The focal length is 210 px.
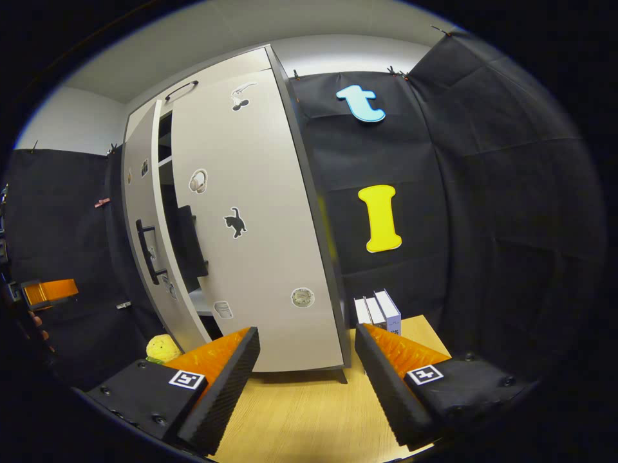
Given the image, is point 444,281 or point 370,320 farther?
point 444,281

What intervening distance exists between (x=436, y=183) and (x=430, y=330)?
71.6 cm

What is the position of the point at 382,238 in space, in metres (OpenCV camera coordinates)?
(0.308, 0.034, 0.818)

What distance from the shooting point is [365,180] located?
0.787m

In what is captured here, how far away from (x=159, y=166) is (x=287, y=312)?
53.8 cm

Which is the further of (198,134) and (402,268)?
(402,268)

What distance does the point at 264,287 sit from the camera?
0.357 m

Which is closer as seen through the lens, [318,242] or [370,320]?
[318,242]

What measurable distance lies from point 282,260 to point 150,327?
101.6 cm

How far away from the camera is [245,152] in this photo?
0.334 metres

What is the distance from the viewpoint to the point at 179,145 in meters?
0.333

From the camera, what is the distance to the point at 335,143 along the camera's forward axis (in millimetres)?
766

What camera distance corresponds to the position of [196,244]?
32.5 centimetres

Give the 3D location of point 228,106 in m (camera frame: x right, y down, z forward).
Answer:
(-0.161, -0.296, 0.325)

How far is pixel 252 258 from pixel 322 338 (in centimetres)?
24.0

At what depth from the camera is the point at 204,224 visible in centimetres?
34.0

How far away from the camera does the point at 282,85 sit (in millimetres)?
321

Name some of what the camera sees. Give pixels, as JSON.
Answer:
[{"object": "yellow plush toy", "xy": [164, 349]}, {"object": "wooden tabletop", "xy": [300, 418]}]
